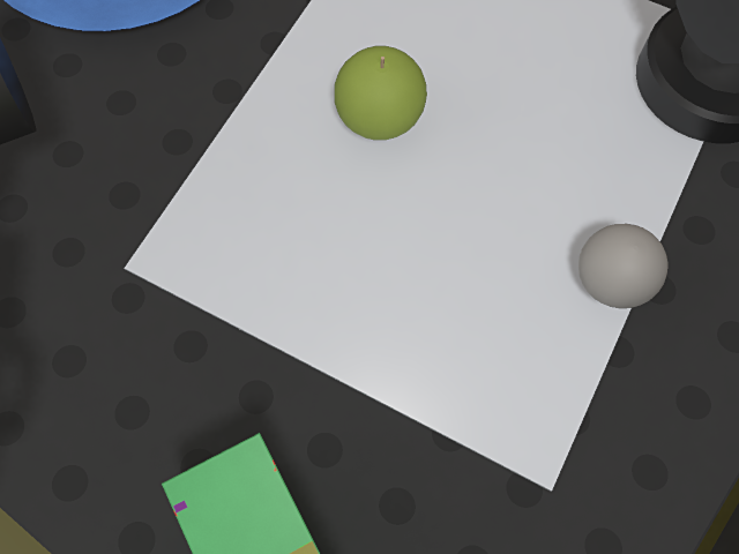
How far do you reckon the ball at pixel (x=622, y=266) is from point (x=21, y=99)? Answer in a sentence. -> In the real scene, the ball at pixel (x=622, y=266) and point (x=21, y=99) are separated by 399 mm, point to point.
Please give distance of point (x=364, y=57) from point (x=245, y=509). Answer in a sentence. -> Point (x=245, y=509) lies at a distance from point (x=364, y=57) of about 329 mm.
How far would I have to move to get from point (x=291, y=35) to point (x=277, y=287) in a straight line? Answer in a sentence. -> Taking depth into account, point (x=291, y=35) and point (x=277, y=287) are 223 mm apart.
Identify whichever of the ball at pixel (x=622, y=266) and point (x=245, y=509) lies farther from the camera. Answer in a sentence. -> Of the ball at pixel (x=622, y=266) and point (x=245, y=509), the one farther from the camera is the ball at pixel (x=622, y=266).
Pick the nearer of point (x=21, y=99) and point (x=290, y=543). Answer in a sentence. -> Of point (x=290, y=543) and point (x=21, y=99), the one nearer the lens is point (x=290, y=543).
